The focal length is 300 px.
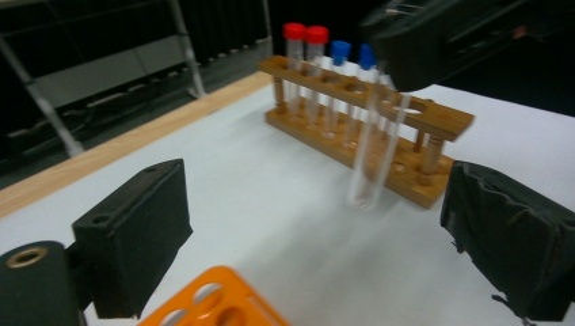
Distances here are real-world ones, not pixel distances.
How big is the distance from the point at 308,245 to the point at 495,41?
20.3cm

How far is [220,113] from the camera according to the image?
44.8cm

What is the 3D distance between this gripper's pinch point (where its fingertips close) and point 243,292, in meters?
0.102

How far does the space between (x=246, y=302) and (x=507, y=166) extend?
0.985 feet

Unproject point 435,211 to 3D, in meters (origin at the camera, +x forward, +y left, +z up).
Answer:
(0.271, -0.137, -0.044)

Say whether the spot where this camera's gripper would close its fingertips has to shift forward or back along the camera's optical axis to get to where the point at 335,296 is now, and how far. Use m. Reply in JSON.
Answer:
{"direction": "forward", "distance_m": 0.106}

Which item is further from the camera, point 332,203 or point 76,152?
point 76,152

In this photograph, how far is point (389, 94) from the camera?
11.5 centimetres

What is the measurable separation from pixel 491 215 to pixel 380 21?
0.077 m

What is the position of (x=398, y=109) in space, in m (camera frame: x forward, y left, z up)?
(0.120, -0.045, 0.022)

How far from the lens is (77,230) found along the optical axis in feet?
0.198

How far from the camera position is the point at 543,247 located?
61mm

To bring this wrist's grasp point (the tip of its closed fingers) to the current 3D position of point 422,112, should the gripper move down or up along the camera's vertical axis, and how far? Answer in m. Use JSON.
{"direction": "up", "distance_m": 0.052}

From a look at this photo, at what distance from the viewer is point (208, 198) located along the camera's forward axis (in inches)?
12.19

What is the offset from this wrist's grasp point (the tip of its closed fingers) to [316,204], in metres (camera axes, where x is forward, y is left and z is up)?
(0.177, -0.019, -0.033)

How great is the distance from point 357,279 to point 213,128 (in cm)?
28.4

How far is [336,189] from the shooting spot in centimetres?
30.5

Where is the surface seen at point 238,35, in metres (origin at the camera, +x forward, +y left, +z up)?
(2.468, 0.417, 1.072)

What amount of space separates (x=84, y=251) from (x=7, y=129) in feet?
7.392

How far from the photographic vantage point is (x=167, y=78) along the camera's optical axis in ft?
7.184

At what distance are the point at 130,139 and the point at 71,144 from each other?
1343mm

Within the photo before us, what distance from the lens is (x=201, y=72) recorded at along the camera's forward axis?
2.247 metres

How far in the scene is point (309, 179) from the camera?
0.319m

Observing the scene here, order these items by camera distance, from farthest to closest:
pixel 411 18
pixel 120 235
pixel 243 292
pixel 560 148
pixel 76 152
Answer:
pixel 76 152, pixel 560 148, pixel 243 292, pixel 411 18, pixel 120 235

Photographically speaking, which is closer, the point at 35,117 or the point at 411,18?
the point at 411,18

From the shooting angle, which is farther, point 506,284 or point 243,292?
point 243,292

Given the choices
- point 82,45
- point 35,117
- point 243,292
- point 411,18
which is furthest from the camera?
point 35,117
